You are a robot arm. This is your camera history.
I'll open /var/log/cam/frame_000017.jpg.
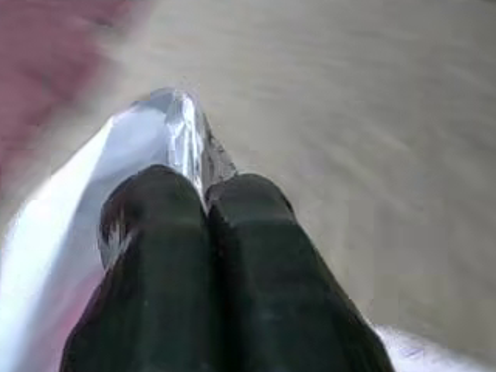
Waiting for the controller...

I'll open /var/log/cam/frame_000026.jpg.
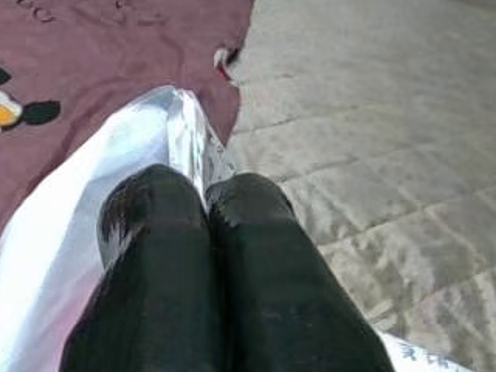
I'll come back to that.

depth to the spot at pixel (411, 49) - 1.096 metres
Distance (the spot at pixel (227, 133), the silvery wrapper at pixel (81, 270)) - 0.666 metres
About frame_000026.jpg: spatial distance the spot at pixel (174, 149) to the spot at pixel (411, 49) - 1.044 metres
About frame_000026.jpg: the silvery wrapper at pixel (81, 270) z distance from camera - 0.111 metres
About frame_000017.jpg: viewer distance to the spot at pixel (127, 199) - 0.092 metres
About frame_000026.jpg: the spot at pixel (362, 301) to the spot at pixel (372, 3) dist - 0.742 metres
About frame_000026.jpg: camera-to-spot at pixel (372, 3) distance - 1.208 metres
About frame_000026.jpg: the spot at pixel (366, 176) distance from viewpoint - 0.787 metres
